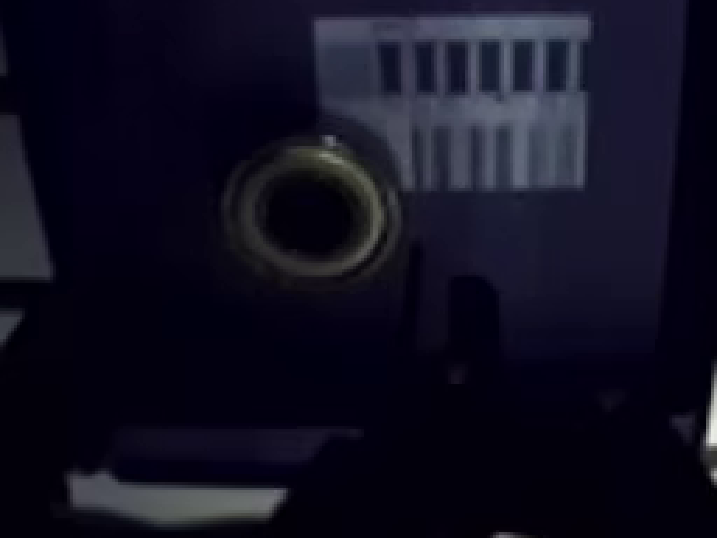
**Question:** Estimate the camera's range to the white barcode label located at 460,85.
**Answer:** ~199 mm

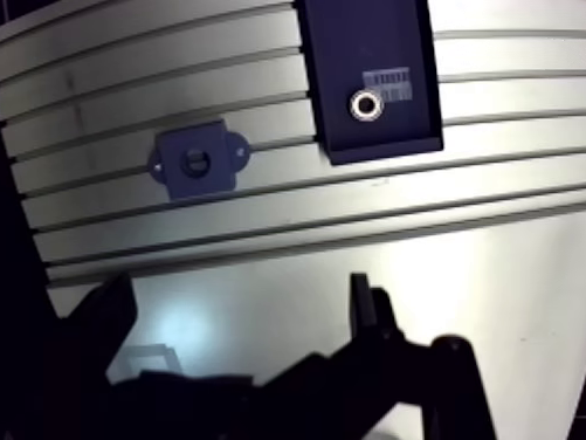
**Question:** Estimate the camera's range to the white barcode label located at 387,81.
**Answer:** ~459 mm

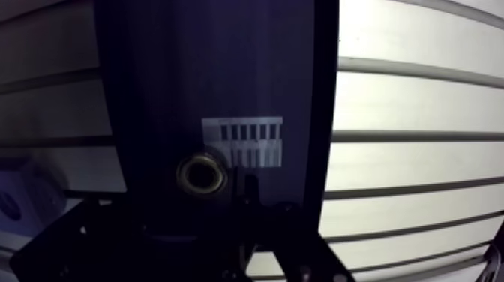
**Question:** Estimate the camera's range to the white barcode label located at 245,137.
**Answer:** ~182 mm

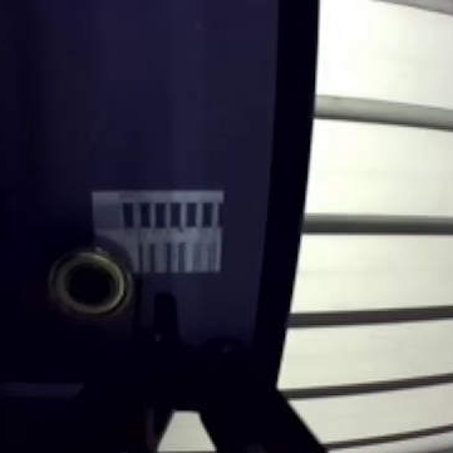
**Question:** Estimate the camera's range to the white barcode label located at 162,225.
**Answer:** ~188 mm

